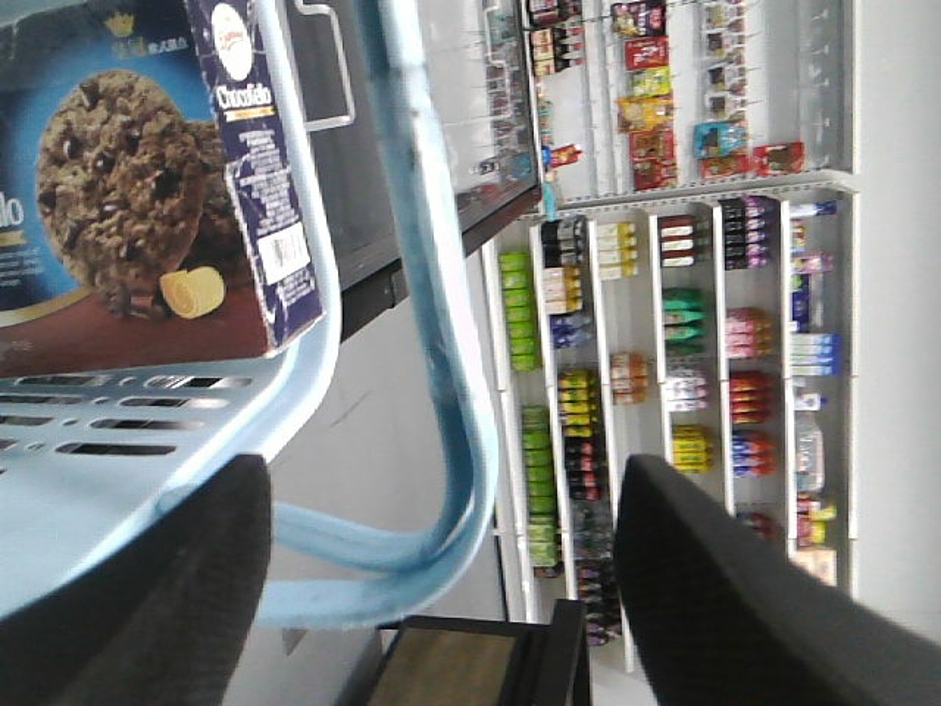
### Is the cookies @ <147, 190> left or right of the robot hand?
left

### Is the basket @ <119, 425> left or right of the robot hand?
left

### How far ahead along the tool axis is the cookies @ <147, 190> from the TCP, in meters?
0.144m

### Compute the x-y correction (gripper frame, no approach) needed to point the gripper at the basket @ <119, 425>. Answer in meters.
left: 0.126m, down: 0.069m

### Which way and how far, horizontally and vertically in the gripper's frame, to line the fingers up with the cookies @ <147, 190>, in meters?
left: 0.099m, up: 0.023m

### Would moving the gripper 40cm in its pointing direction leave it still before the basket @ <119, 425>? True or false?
false

